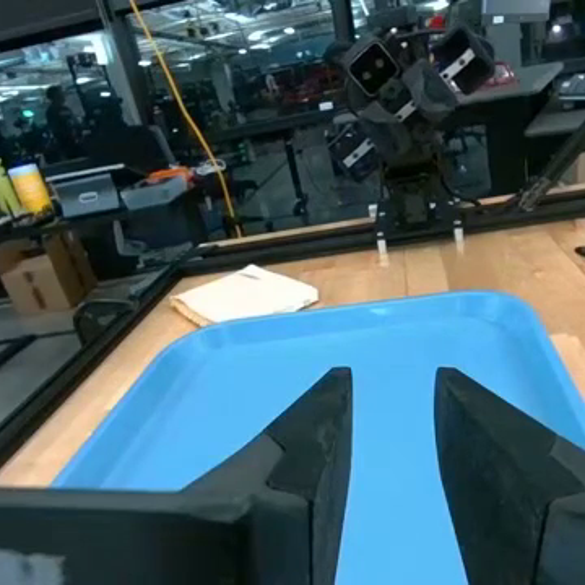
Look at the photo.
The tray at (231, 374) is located 0.41 m from the end effector's fingertips.
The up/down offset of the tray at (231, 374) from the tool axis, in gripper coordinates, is 0.18 m down.
